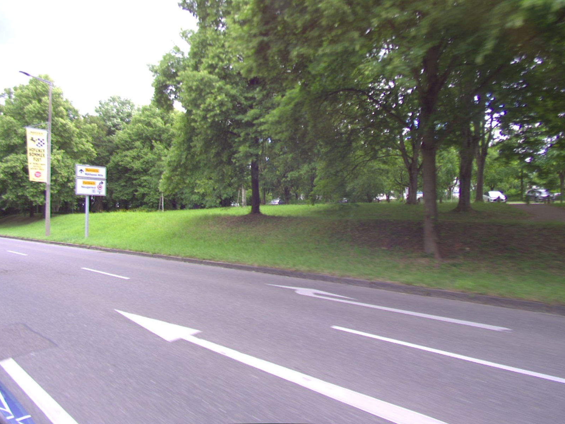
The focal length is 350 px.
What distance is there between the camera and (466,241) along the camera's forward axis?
35.1ft

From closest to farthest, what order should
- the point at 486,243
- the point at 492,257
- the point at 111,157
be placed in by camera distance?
the point at 492,257 → the point at 486,243 → the point at 111,157

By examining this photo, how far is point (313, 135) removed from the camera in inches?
458

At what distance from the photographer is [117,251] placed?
15.1 m

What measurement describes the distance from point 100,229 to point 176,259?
14856 mm

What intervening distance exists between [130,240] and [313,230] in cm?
928

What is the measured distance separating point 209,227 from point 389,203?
15.1 metres

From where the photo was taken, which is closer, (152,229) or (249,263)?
(249,263)

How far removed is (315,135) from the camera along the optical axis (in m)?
11.7

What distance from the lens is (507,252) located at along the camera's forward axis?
9.50 meters

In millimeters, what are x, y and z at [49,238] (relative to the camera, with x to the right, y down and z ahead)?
(-14751, 1646, 21979)

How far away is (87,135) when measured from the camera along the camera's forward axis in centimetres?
4419

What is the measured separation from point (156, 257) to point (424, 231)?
9.49 metres

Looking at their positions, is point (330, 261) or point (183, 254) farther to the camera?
point (183, 254)

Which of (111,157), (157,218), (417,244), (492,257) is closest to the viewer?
(492,257)

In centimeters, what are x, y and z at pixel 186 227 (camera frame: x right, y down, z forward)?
(-552, 83, 2006)

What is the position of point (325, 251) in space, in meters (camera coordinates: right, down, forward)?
(1.43, 1.28, 11.79)

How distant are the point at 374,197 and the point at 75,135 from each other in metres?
35.3

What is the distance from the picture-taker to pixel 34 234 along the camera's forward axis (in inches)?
999

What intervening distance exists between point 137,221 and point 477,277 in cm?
2241

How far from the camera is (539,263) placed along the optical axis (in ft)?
28.1

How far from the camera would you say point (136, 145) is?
51.8 metres

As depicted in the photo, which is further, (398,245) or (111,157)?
(111,157)
